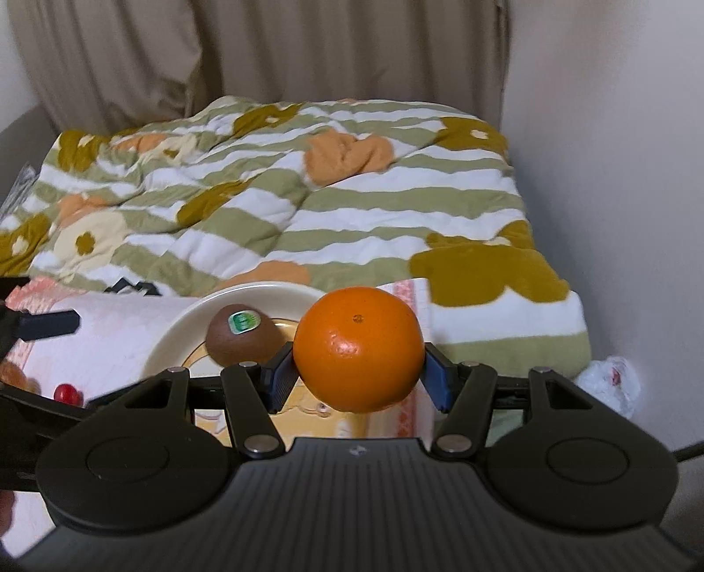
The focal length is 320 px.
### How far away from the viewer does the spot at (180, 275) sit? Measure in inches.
20.9in.

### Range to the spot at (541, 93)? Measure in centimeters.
70.7cm.

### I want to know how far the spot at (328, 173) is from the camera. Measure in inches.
28.6in.

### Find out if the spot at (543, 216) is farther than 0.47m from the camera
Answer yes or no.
Yes.

